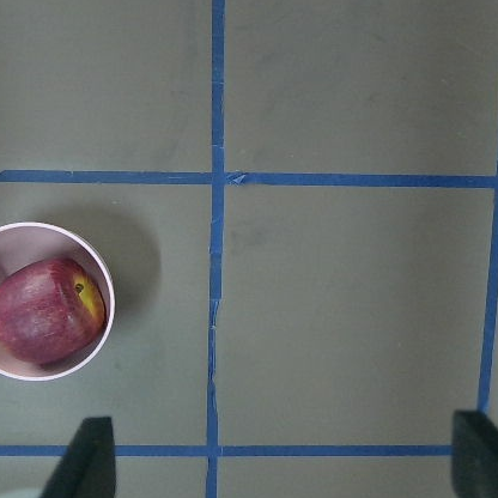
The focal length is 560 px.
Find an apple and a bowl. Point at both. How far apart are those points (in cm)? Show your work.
Apple: pixel (46, 311), depth ≈ 38.9 cm
Bowl: pixel (13, 246), depth ≈ 44.1 cm
Offset across the image ≈ 6.2 cm
Depth offset = 44.1 - 38.9 = 5.2 cm
Straight-line distance = √(offset across the image² + depth offset²) = √(6.2² + 5.2²) = 8.1 cm
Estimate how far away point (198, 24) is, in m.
0.438
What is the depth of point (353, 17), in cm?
44.1
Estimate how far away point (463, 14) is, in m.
0.444
